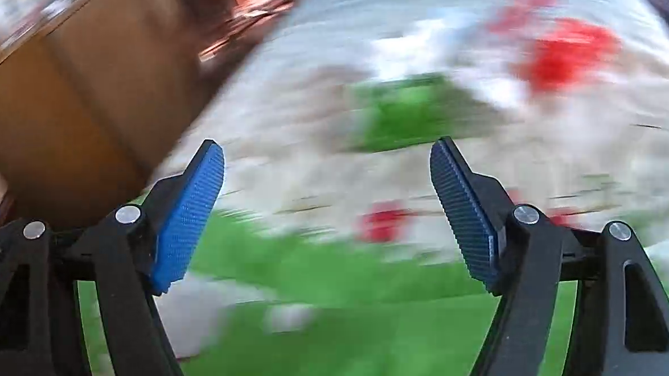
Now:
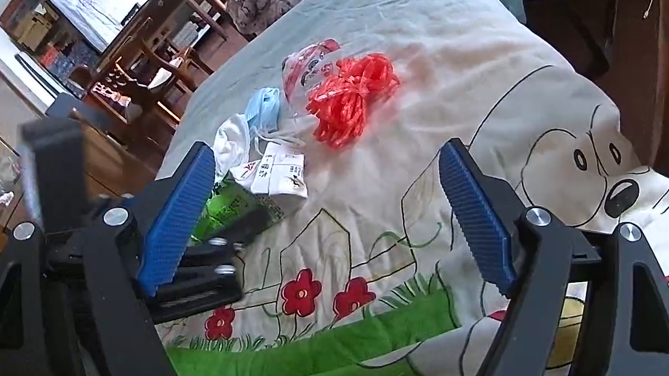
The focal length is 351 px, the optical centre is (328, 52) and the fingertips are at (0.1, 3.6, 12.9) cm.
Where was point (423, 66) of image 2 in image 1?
[628, 59]
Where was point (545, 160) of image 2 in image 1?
out of view
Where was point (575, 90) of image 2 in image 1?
out of view
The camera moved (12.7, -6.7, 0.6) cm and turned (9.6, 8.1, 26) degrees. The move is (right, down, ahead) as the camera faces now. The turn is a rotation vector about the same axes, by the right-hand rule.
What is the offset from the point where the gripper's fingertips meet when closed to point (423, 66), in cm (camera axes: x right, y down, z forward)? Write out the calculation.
Match in image 1: (628, 59)
Lens distortion: too large to triangulate
Estimated depth: about 23.9 cm
Right of the camera = (x - centre x) * depth / focal length = (423 - 328) * 23.9 / 351 = 6.5 cm
Down from the camera = (y - centre y) * depth / focal length = (66 - 52) * 23.9 / 351 = 1.0 cm
From the fingertips = (right, down, depth) - fingertips = (6.5, 1.0, 23.9) - (0.1, 3.6, 12.9) = (6.4, -2.6, 11.0) cm
If I closed now, would that point be between the fingertips? no
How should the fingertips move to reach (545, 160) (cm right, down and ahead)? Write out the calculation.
Match in image 1: out of view, so can't triangulate
Estimated depth: about 13.2 cm
Right of the camera: about 9.8 cm
Down from the camera: about 4.9 cm
From the fingertips = (right, down, depth) - fingertips = (9.8, 4.9, 13.2) - (0.1, 3.6, 12.9) = (9.7, 1.3, 0.3) cm
If I closed now, would that point be between the fingertips? no
